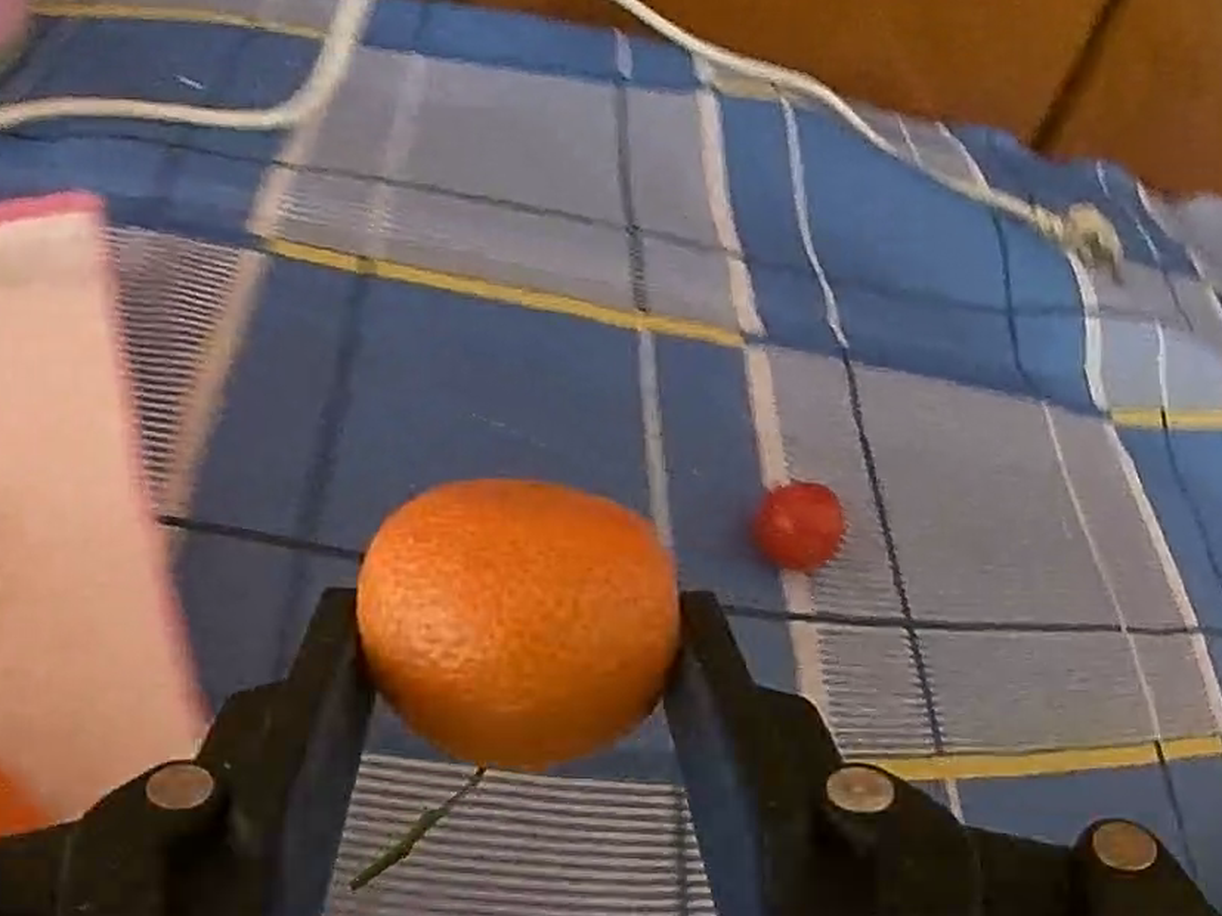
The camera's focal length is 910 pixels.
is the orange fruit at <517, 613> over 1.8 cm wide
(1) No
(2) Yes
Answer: 2
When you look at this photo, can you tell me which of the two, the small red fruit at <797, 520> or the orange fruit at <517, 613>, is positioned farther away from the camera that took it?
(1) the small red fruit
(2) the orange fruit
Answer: 1
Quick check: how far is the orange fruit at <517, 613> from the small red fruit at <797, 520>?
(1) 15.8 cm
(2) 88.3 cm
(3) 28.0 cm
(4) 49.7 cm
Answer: 1
